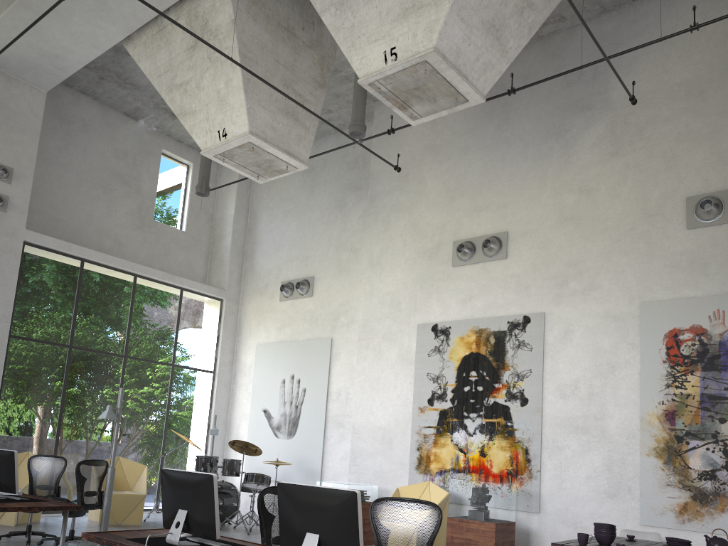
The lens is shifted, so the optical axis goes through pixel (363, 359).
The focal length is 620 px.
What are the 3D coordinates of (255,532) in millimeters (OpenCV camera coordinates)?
(-1930, 3079, 11116)

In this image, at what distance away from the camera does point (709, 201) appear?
324 inches

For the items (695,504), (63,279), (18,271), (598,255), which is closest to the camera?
(695,504)

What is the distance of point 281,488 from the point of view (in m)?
4.13

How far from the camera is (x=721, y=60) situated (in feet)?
28.1

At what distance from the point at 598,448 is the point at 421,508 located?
4.89 m

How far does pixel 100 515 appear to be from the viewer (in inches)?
420

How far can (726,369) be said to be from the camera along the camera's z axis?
7.90m

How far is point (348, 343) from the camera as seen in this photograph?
12.7 meters

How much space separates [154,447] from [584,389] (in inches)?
1105

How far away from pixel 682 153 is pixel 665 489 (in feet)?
15.2

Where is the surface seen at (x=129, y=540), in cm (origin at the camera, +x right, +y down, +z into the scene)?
(-179, 138, 477)

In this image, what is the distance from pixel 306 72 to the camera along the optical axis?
965 centimetres

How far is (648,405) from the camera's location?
8.42 metres

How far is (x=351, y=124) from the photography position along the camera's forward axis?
26.5ft

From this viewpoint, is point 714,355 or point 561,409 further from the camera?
point 561,409

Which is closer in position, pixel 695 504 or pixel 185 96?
pixel 695 504

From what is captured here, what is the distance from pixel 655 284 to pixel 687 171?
1.60 metres

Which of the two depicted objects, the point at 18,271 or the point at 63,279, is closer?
the point at 18,271

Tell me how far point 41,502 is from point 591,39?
1020cm

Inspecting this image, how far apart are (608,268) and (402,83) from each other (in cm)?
402

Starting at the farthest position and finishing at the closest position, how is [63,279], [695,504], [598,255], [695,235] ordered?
[63,279], [598,255], [695,235], [695,504]

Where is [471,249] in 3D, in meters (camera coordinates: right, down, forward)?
(1.81, -1.85, 10.51)
